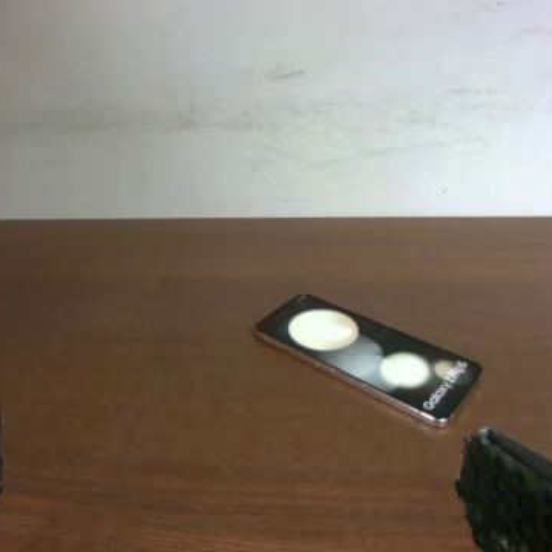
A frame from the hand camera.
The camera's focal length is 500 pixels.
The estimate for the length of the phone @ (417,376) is 16.7 cm.
